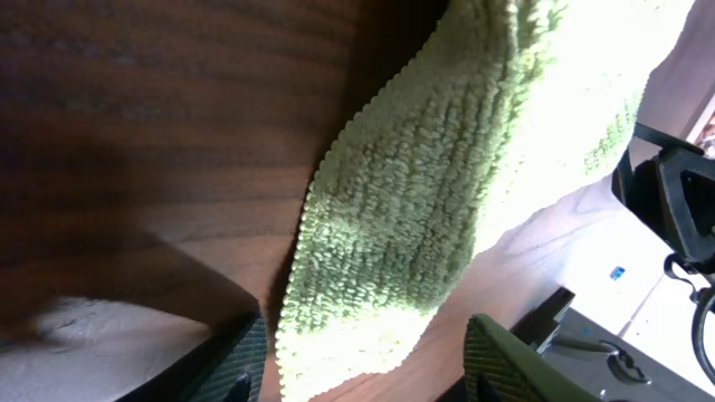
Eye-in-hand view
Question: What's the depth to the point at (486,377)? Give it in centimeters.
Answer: around 7.9 cm

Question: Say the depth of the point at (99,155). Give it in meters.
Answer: around 0.054 m

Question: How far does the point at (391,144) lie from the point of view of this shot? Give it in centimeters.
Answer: around 7.5 cm

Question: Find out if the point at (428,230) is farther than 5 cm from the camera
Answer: yes

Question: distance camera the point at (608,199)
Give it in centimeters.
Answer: around 43.8 cm

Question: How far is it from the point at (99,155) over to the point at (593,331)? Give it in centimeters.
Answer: around 384.9 cm

